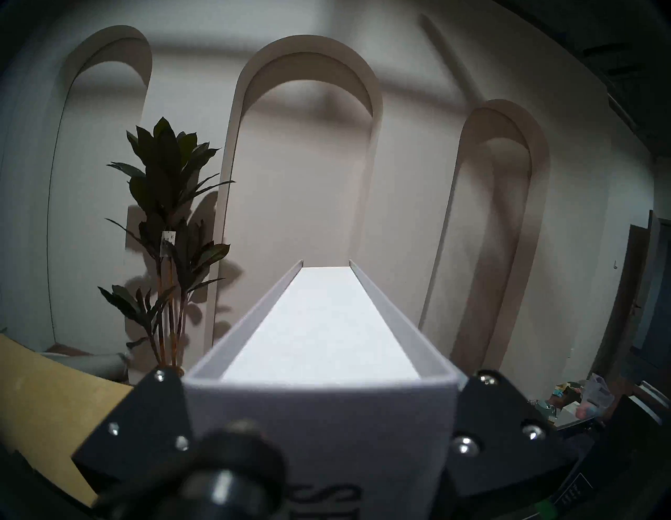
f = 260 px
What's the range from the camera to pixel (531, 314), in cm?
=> Roughly 169.3 centimetres.
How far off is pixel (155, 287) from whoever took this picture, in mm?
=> Roughly 1343 millimetres.
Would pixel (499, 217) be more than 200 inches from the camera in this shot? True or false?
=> False.
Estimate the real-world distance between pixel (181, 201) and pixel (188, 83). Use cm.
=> Roughly 64.6 centimetres.
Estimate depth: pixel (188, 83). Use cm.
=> Roughly 117.8 centimetres.
